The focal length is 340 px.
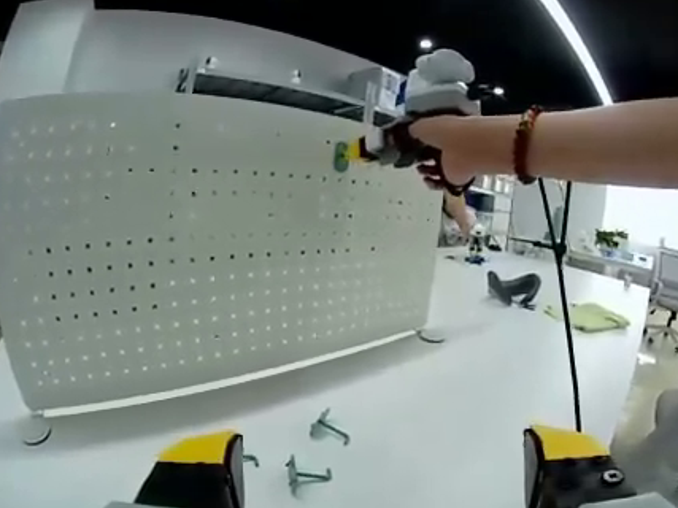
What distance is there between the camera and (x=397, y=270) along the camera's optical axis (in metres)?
0.58

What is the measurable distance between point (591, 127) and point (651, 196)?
5.79 meters

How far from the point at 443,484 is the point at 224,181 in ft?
1.34

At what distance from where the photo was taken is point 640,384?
5.226 ft

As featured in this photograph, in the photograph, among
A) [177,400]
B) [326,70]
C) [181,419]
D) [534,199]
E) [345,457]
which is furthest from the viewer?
[534,199]

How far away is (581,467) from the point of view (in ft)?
0.20

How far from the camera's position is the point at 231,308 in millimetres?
416

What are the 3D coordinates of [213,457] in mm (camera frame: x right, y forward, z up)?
(-41, 84, -61)

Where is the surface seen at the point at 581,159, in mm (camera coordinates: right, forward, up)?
(178, 196, 75)

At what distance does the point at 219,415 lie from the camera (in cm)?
36.0

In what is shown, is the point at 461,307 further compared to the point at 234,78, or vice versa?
the point at 234,78

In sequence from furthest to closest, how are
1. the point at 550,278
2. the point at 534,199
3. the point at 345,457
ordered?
the point at 534,199, the point at 550,278, the point at 345,457

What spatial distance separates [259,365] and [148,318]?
17.6 centimetres

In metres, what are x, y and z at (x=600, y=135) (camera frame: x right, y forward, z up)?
(0.186, 0.178, 0.092)

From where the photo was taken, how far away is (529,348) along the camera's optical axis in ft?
1.90

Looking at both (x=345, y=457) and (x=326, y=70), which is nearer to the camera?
(x=345, y=457)

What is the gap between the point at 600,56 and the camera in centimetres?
236.8

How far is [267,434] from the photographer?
33.6 cm

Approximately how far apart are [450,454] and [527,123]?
1.116 ft

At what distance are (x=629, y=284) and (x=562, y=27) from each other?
2054 mm

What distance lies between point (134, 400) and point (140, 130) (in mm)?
328

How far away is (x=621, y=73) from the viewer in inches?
97.93

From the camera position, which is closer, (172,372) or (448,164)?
(448,164)
